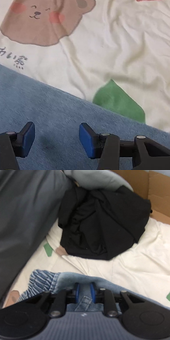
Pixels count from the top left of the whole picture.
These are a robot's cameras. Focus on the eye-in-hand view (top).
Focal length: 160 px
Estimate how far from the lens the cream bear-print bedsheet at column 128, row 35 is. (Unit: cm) Roughly 25.5 centimeters.
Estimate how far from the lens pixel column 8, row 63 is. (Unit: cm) Roughly 24.2 centimeters.
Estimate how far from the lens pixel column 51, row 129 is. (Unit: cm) Roughly 18.0 centimeters.
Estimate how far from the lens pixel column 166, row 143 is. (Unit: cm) Roughly 15.9 centimeters.
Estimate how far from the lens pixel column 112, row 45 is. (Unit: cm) Roughly 24.7 centimeters.
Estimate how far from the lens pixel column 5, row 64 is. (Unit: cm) Roughly 24.2 centimeters.
